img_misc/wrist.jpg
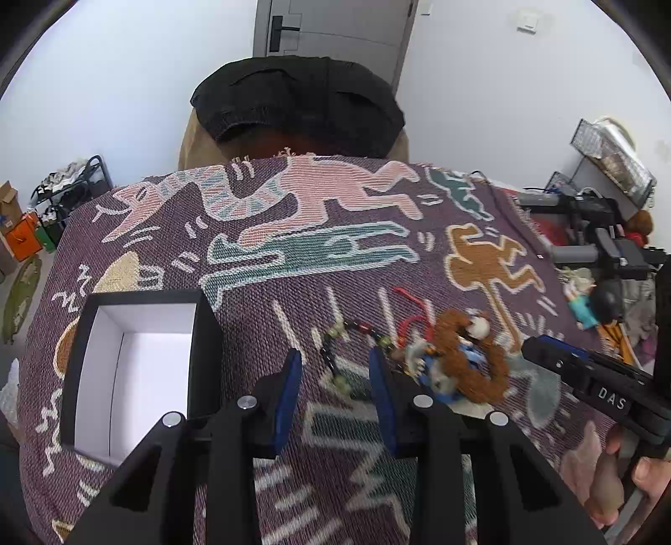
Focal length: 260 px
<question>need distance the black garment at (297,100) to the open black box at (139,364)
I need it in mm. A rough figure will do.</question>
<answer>525 millimeters</answer>
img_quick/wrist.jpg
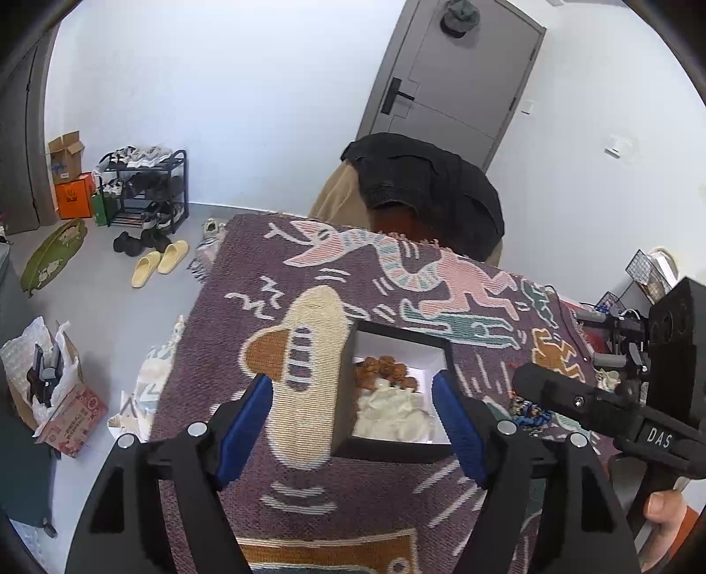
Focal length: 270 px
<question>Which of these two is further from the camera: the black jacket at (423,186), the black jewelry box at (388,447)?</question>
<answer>the black jacket</answer>
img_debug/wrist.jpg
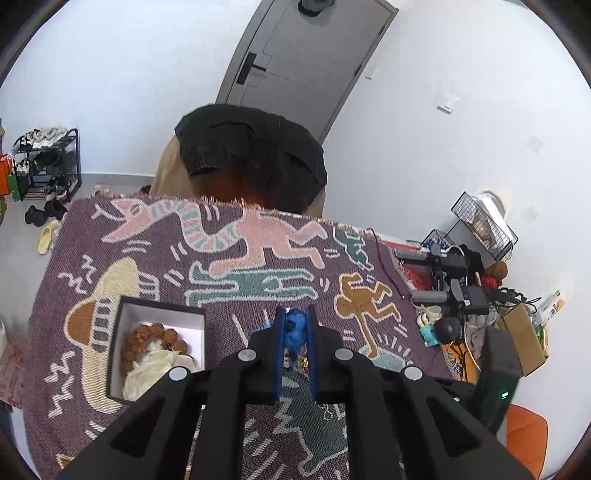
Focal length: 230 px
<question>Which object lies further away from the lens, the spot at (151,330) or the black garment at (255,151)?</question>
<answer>the black garment at (255,151)</answer>
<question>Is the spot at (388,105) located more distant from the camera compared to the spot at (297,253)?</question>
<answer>yes</answer>
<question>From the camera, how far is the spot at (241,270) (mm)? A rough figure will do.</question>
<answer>369 millimeters</answer>
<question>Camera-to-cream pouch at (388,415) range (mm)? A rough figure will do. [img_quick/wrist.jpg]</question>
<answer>220 millimeters</answer>
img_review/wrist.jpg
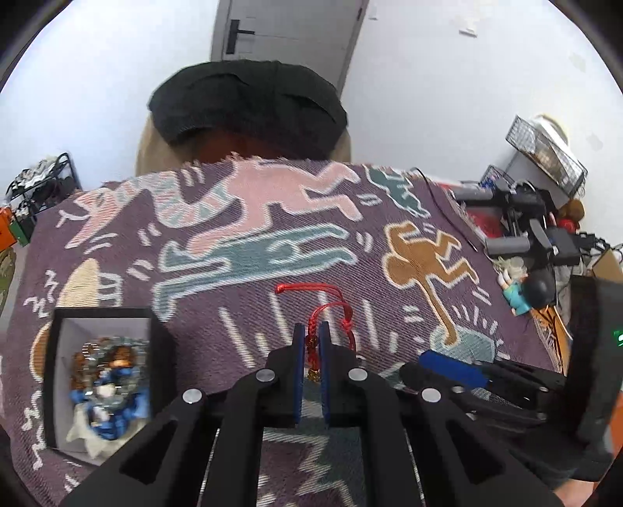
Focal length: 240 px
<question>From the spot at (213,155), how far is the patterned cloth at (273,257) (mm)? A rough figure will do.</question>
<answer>323 millimeters</answer>
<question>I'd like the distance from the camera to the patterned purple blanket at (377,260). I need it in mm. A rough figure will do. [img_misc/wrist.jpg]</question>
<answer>259 millimeters</answer>
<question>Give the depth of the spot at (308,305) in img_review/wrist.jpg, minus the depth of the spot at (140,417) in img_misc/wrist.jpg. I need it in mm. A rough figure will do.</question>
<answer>93 millimeters</answer>
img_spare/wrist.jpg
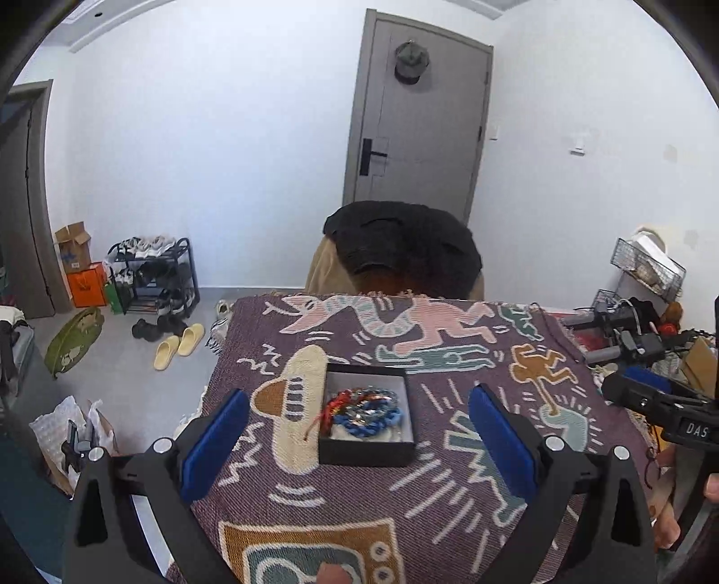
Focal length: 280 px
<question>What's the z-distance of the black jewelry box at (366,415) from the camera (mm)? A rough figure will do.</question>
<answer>306 millimeters</answer>
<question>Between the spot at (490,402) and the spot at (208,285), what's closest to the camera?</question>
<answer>the spot at (490,402)</answer>
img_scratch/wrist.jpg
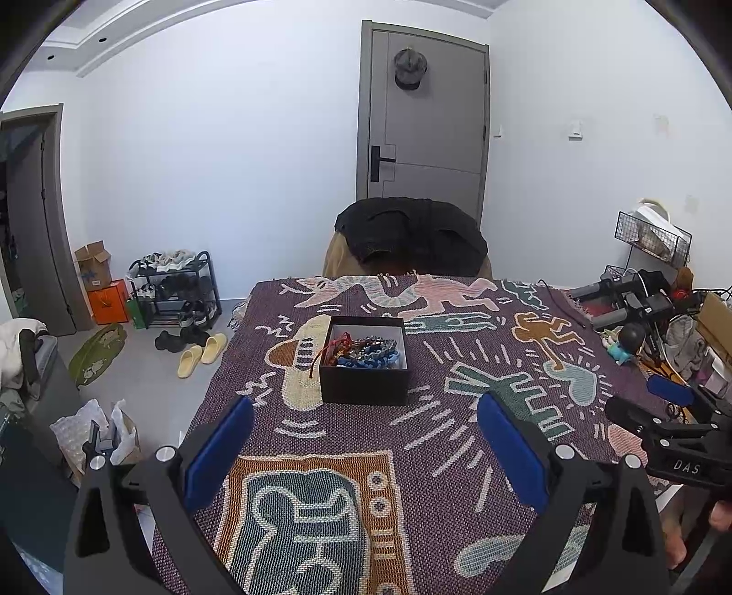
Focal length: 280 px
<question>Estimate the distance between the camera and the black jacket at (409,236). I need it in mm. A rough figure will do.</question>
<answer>803 millimeters</answer>
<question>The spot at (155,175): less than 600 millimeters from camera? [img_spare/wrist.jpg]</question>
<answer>no</answer>
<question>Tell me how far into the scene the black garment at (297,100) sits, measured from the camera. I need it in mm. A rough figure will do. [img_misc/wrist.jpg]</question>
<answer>423 millimeters</answer>
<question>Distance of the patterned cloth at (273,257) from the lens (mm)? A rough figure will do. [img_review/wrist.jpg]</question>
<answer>253 millimeters</answer>
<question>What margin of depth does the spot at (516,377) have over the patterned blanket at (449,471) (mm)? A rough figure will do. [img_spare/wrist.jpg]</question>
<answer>152 millimeters</answer>
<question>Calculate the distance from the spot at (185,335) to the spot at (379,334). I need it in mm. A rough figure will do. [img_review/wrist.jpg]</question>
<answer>180 millimeters</answer>
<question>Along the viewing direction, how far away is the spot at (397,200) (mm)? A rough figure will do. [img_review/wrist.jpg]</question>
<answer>384 millimeters</answer>
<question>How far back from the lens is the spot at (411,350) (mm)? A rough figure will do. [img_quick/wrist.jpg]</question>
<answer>270 millimeters</answer>
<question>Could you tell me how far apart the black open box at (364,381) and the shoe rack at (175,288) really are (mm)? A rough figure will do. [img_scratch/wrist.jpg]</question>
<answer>1851 millimeters</answer>
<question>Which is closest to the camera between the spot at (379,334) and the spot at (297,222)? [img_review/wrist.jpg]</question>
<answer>the spot at (379,334)</answer>
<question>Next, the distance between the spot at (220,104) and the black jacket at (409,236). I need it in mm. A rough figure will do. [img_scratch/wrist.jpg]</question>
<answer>1583 millimeters</answer>
